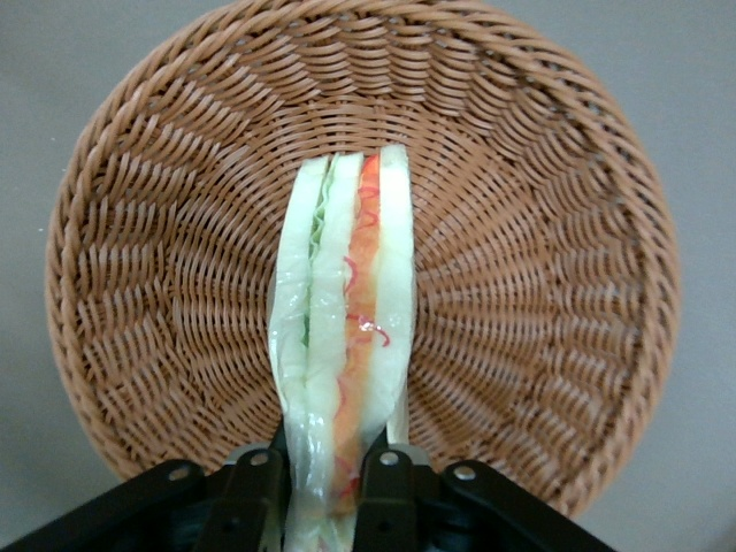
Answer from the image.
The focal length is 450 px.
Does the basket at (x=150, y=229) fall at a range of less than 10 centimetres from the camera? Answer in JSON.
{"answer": false}
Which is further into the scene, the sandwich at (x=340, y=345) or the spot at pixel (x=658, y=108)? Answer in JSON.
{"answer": "spot at pixel (x=658, y=108)"}
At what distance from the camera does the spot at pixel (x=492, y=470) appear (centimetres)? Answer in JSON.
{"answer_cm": 11.1}
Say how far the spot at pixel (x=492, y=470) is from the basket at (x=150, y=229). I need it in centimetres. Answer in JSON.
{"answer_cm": 20.7}
